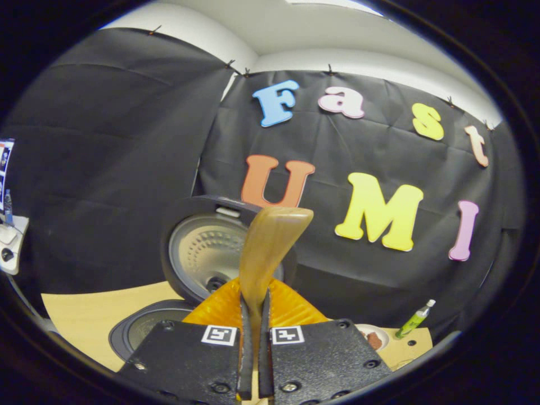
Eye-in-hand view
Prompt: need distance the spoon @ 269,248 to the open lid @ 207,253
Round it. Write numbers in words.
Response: Seventeen centimetres.

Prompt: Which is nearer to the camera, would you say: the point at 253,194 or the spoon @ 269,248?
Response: The spoon @ 269,248.

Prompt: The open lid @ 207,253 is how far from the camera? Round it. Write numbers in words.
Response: Twenty-three centimetres.

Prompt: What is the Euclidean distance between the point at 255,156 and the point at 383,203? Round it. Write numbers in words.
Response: Sixty-one centimetres.

